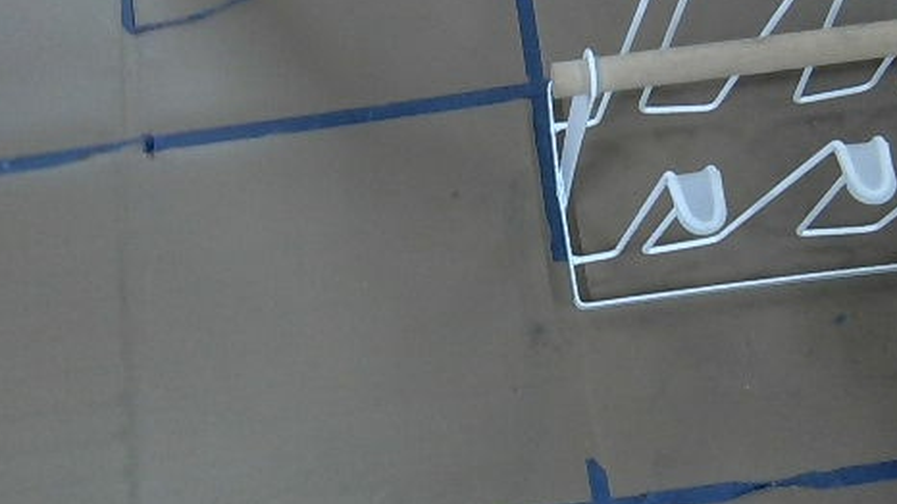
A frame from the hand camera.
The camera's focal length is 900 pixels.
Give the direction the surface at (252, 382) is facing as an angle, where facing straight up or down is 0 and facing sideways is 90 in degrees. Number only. 0
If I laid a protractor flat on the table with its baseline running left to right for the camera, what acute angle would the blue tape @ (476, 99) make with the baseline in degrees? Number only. 7
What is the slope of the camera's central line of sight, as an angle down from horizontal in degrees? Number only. 77
